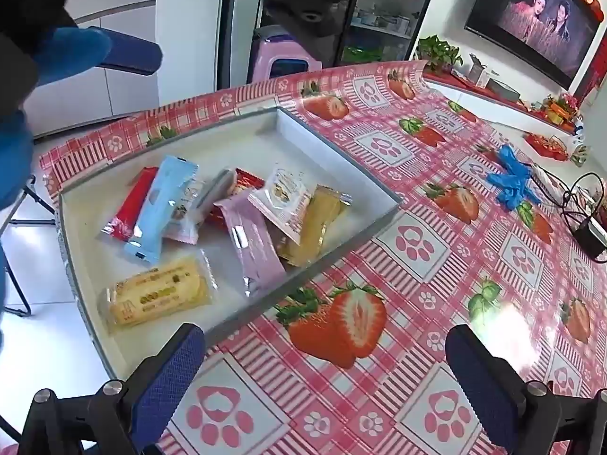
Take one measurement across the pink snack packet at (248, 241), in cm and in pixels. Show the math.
Real span ≈ 2.9 cm
Opposite edges: (235, 247), (269, 234)
Span in pixels = √((269 − 235)² + (247 − 234)²) = 36 px
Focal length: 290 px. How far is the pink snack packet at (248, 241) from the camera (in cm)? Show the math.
Depth = focal length × real span / span in pixels = 290 × 2.9 / 36 = 23.4 cm
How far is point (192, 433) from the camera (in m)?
0.149
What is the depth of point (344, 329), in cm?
22.4
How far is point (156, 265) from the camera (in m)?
0.216
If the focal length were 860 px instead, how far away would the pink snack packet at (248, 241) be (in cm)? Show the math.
Depth = focal length × real span / span in pixels = 860 × 2.9 / 36 = 69.3 cm
